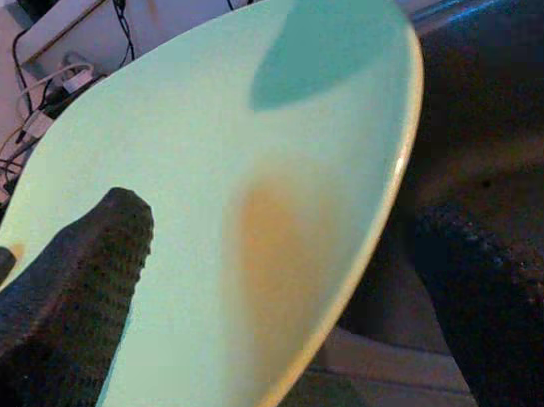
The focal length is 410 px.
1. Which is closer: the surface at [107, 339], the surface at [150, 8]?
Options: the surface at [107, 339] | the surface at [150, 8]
the surface at [107, 339]
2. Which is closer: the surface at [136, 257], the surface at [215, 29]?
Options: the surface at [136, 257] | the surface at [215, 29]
the surface at [136, 257]
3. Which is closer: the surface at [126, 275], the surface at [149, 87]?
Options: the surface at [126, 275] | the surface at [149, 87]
the surface at [126, 275]
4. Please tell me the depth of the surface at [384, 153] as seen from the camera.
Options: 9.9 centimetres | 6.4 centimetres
9.9 centimetres
